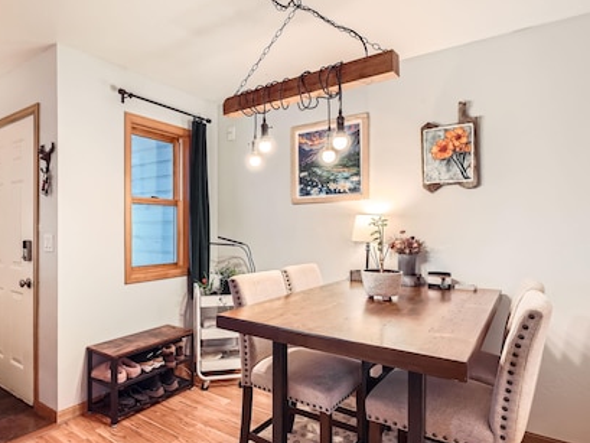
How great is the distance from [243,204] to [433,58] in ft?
6.39

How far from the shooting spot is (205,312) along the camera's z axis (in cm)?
332

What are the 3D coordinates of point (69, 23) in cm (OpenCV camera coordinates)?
(-138, -121, 219)

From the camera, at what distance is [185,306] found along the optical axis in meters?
3.46

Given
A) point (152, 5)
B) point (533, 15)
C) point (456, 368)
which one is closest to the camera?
point (456, 368)

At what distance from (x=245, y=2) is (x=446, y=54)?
1.48 metres

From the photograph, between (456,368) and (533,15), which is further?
(533,15)

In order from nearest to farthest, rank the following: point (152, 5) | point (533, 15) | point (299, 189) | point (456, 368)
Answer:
point (456, 368)
point (152, 5)
point (533, 15)
point (299, 189)

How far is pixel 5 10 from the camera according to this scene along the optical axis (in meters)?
2.01

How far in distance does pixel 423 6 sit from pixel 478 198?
4.04 ft

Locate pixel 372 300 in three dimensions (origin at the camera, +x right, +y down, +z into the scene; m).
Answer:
(0.41, 0.45, 2.19)

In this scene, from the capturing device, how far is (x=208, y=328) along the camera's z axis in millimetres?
3231

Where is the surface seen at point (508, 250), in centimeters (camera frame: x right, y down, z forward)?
(132, 19, 263)

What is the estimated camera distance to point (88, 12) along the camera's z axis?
82.2 inches

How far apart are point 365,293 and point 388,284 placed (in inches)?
10.3

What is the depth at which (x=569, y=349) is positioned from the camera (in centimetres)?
248

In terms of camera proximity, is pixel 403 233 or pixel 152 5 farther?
pixel 403 233

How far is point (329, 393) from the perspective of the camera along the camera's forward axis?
173 centimetres

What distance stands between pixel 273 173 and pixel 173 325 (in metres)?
1.66

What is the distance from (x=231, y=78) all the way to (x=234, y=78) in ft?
0.08

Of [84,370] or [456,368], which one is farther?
[84,370]

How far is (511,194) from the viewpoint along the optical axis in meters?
2.63

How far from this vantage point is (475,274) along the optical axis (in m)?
2.72
